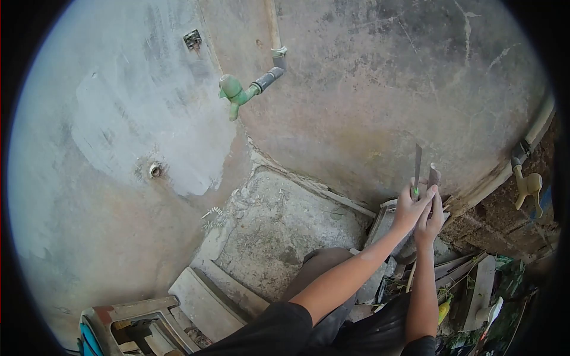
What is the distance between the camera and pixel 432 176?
0.990ft

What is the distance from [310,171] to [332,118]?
0.330 metres

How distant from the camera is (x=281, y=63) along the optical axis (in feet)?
1.261

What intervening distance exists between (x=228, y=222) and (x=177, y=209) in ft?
0.998

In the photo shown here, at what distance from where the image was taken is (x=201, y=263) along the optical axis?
31.07 inches

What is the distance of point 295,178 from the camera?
2.959 feet

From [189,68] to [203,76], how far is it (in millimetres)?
68

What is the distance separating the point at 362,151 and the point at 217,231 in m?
0.745

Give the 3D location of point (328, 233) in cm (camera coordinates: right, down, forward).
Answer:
(19.3, 24.8, 82.2)

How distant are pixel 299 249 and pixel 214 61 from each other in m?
0.843

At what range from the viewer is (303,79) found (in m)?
0.416

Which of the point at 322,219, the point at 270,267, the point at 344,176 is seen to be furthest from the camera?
the point at 322,219

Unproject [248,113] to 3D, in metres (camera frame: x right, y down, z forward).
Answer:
(-0.149, -0.264, 0.665)

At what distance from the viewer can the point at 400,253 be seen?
0.673 m

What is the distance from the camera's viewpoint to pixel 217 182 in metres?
0.749

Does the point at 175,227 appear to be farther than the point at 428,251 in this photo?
Yes

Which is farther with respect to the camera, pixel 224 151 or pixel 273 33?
pixel 224 151

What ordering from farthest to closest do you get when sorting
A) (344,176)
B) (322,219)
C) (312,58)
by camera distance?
1. (322,219)
2. (344,176)
3. (312,58)

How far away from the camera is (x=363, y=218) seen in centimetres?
84.9

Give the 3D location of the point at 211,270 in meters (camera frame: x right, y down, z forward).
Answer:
(-0.376, 0.442, 0.771)

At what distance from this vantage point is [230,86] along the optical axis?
285mm

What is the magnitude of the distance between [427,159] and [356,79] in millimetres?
284

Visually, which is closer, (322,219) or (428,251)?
(428,251)
